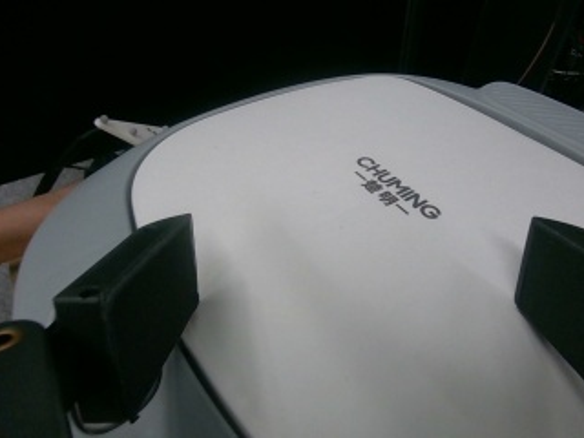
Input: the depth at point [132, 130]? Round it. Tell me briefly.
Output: The camera is 0.4 m from point [132, 130].
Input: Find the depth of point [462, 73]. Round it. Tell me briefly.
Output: 1.6 m from the camera.
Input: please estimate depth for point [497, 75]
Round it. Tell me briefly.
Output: Estimated at 1.5 m.
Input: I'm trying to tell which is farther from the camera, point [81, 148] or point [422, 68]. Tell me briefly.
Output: Point [422, 68], I'd say.
